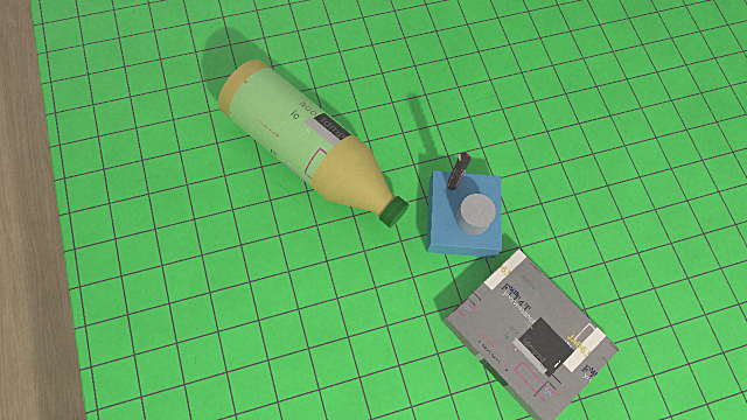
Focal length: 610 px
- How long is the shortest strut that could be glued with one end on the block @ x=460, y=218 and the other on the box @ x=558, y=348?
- 10 mm
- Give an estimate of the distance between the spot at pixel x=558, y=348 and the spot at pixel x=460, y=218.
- 150 mm
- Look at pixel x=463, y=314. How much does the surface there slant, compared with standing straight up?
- 90 degrees
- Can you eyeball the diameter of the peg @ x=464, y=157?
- 11 mm
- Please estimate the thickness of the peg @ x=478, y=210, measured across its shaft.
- 33 mm
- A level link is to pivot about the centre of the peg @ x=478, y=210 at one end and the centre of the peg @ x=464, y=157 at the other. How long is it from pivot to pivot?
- 40 mm
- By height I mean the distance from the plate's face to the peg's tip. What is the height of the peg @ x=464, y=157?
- 64 mm
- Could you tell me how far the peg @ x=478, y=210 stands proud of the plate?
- 26 mm
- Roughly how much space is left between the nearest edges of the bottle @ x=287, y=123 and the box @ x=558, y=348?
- 98 mm
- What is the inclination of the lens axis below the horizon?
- 69 degrees
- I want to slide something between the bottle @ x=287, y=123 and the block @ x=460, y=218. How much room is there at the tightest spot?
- 23 mm
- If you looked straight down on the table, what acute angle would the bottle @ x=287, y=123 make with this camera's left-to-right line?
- 41 degrees
